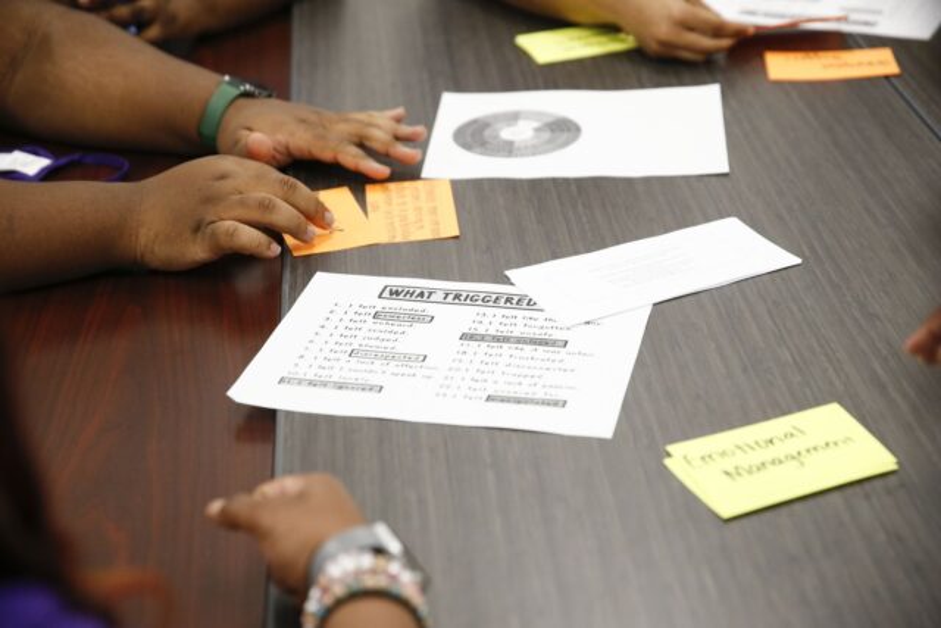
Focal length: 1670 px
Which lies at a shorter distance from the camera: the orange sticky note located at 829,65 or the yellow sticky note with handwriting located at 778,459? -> The yellow sticky note with handwriting.
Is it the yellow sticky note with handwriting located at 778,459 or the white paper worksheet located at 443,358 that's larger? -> The white paper worksheet.
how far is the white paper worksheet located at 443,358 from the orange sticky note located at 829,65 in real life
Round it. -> 0.6 m.
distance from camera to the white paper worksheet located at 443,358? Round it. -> 1.2 m.
